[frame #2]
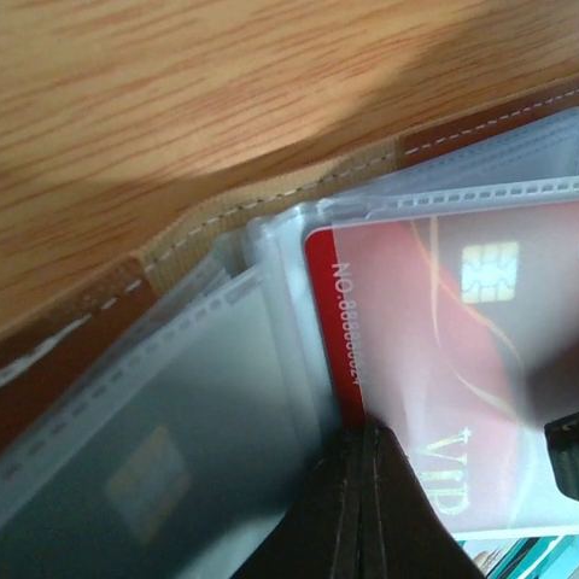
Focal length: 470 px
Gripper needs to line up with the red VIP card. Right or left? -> right
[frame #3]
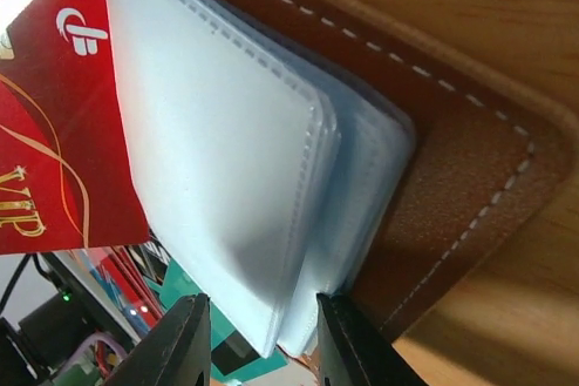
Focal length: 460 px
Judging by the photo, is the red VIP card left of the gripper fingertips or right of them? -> left
